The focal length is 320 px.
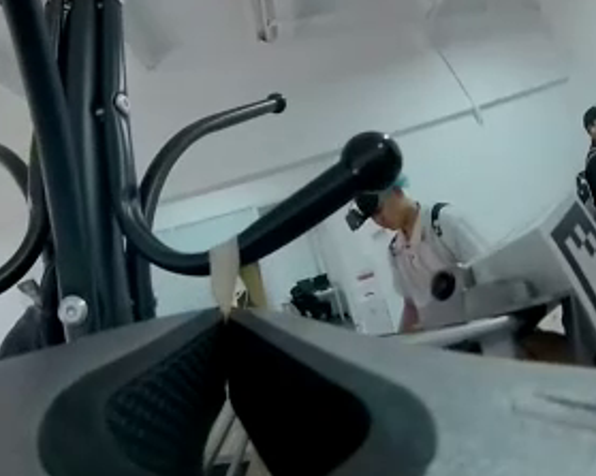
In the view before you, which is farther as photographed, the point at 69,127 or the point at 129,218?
the point at 129,218

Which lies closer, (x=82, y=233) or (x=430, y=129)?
(x=82, y=233)

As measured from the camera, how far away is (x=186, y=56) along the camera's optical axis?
266.4cm

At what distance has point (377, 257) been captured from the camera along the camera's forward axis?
389.7 centimetres

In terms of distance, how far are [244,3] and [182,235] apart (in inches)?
124.92

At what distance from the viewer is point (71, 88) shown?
0.407ft

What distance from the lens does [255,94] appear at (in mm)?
2647

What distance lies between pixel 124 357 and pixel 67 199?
6.9 centimetres

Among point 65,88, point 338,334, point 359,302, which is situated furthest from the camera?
point 359,302

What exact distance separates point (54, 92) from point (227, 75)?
2984 millimetres

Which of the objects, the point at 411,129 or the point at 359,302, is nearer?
the point at 411,129

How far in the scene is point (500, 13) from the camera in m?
2.755

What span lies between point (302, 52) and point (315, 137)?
2.872ft

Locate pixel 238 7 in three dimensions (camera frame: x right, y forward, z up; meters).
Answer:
(-0.442, 2.282, 1.976)

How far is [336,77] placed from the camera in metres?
2.664

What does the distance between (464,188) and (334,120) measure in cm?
122.5

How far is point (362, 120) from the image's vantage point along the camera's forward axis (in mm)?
2635

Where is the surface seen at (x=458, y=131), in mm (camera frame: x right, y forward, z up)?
(1413, 2656, 845)

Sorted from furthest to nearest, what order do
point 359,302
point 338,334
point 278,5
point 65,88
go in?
point 359,302, point 278,5, point 65,88, point 338,334

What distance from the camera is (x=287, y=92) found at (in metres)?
2.652

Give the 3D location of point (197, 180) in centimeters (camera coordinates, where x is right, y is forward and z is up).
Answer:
(-83.8, 260.3, 46.9)

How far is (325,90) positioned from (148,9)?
1.696m

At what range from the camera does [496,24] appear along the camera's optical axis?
2.734 meters
